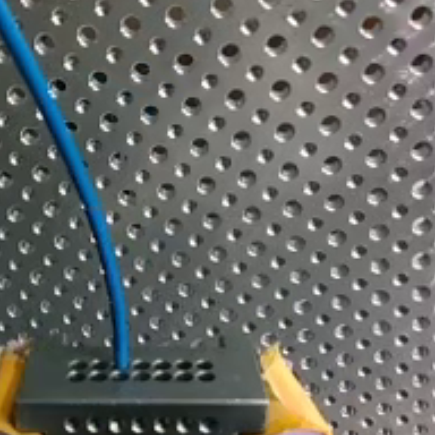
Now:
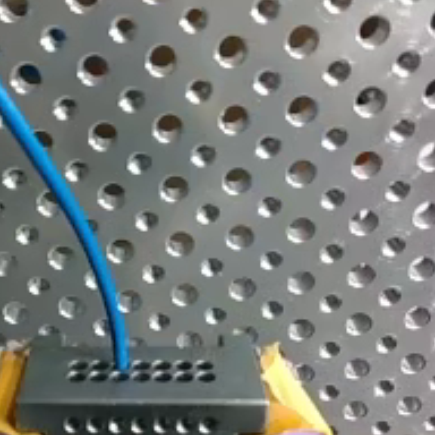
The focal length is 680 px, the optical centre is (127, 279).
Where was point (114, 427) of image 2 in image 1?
moved
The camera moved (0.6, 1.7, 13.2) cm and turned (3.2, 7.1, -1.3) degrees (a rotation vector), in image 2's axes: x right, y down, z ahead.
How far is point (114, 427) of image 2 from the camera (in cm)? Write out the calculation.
Same point in image 1: it moved, so can't triangulate
Depth: about 11.0 cm
